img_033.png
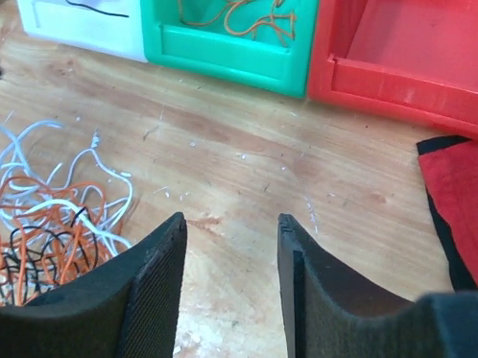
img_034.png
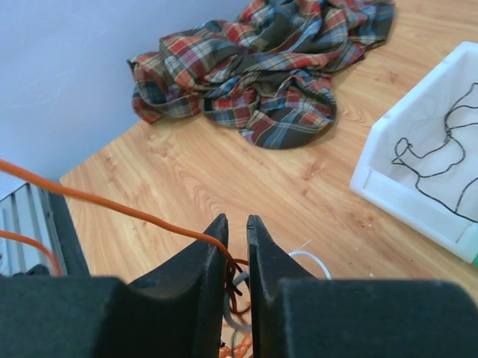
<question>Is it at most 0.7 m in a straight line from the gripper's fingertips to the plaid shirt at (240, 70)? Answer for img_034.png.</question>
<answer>Yes</answer>
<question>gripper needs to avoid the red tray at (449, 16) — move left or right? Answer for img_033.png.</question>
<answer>left</answer>
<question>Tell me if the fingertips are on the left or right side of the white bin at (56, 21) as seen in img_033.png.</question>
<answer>right</answer>
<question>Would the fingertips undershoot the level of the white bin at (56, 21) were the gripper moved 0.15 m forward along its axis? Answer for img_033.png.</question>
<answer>Yes</answer>
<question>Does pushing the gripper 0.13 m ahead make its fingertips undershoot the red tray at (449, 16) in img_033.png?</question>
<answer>Yes</answer>
